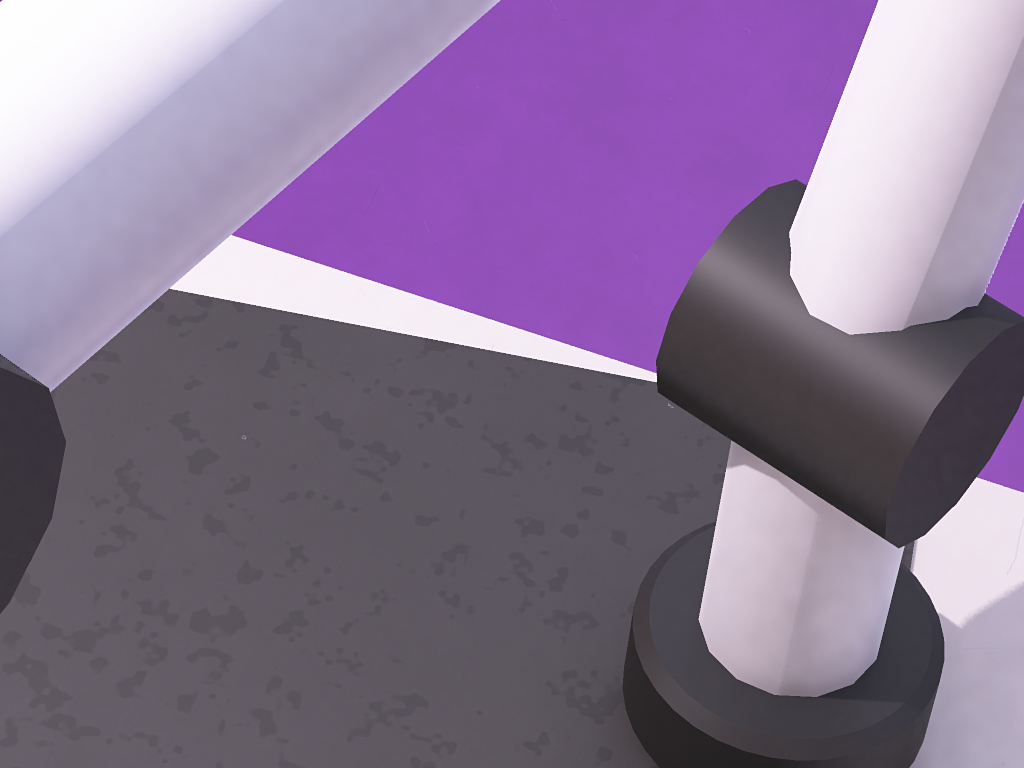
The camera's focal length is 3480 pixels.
> Identify whichever of the spot at (37,480) and the spot at (284,294) lies farther from the camera.
The spot at (284,294)
> Determine whether the spot at (649,727) is located at a distance greater than 2000 mm from the camera. (Y/N)
N
> What's the distance to the spot at (642,297) from the camera position (mm)? Roughly is fine.
Around 2140 mm
> depth from camera for the spot at (653,600)
(in mm) Roughly is fine.
Around 933 mm
> For the log: distance between the spot at (651,451) and the spot at (649,727) (mm)? Roughly is fine.
Around 112 mm
> Distance of the spot at (651,451) from the lens (mm)? Roughly is fine.
Around 1016 mm
> What's the depth of the spot at (946,245) in this frame (mm)? Roughly is fine.
Around 810 mm
